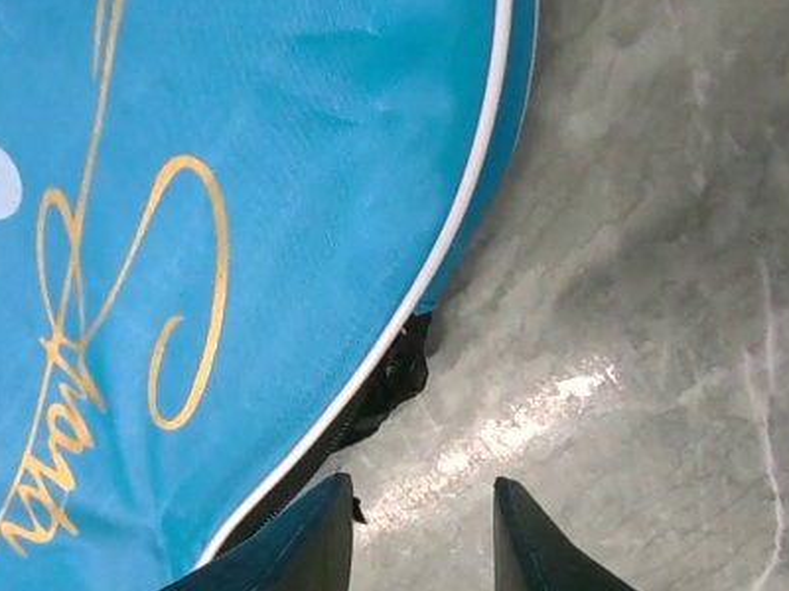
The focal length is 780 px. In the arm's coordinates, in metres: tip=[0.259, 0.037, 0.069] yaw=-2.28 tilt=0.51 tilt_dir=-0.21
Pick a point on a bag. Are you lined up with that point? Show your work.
Bag: at (141, 188)
Where the gripper would land: (488, 378)
Offset right in the image: about -0.075 m
Offset up in the image: about 0.050 m
Image right, in the arm's axes = (cos(yaw), sin(yaw)) = (cos(-2.28), sin(-2.28)) = (-0.651, -0.759)
Image up, in the arm's axes = (-sin(yaw), cos(yaw)) = (0.759, -0.651)
Move = offset right * image right + offset up * image up = -0.075 * (-0.651, -0.759) + 0.050 * (0.759, -0.651) = (0.087, 0.024) m
Target = tip + move = (0.259, 0.037) + (0.087, 0.024) = (0.346, 0.061) m
Length of the move = sqrt(0.087^2 + 0.024^2) = 0.090 m
Lined up (within 0.02 m)? 0.090 >= 0.02, so no
